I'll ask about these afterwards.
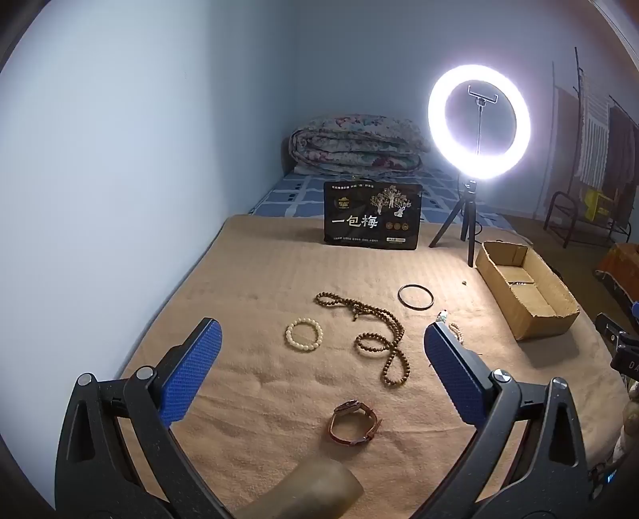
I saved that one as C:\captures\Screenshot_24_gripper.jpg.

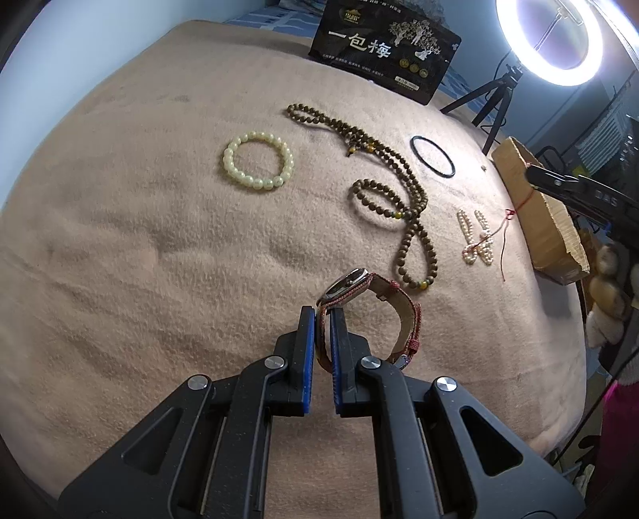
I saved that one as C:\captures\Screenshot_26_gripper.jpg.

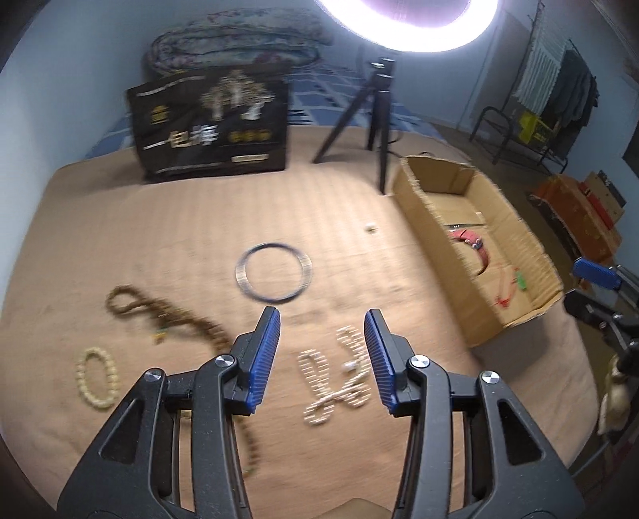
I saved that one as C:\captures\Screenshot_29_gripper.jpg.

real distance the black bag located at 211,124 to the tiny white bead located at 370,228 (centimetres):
26.2
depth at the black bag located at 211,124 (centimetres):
28.8
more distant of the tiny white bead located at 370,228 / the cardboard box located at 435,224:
tiny white bead
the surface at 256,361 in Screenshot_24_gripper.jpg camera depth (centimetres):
32.5
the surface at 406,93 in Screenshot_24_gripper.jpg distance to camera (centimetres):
131.9
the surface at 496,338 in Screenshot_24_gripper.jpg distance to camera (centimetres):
32.9
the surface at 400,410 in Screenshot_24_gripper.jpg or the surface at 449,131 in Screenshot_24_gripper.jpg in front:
surface at 400,410 in Screenshot_24_gripper.jpg
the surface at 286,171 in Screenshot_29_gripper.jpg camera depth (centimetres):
35.9
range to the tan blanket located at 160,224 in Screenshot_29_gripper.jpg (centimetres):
26.2
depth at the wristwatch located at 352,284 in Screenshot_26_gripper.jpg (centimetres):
12.6
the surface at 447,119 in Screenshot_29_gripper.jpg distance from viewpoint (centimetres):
168.1
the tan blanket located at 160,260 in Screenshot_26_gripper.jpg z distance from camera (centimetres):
13.1
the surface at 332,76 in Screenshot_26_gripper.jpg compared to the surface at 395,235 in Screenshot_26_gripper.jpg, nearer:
surface at 395,235 in Screenshot_26_gripper.jpg
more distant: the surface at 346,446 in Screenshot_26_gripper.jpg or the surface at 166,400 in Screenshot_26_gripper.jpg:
surface at 346,446 in Screenshot_26_gripper.jpg
